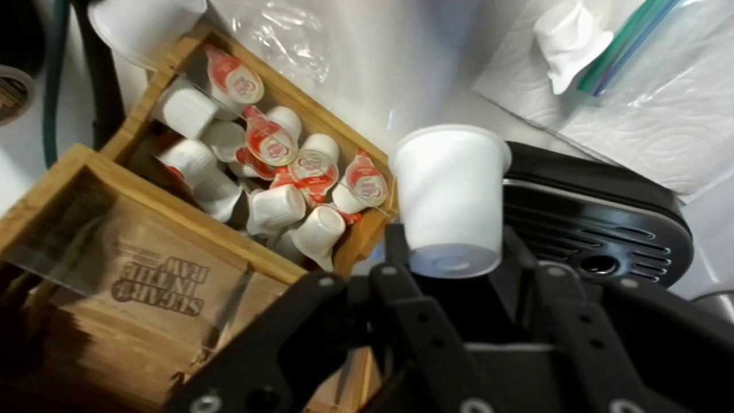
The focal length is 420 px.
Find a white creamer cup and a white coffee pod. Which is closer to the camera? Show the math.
White creamer cup: at (452, 158), depth ≈ 15.6 cm
White coffee pod: at (276, 204), depth ≈ 29.0 cm
Comparison: 15.6 < 29.0
Closer to the camera: white creamer cup
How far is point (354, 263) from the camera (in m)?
0.293
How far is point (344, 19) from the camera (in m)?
0.249
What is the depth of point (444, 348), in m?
0.087
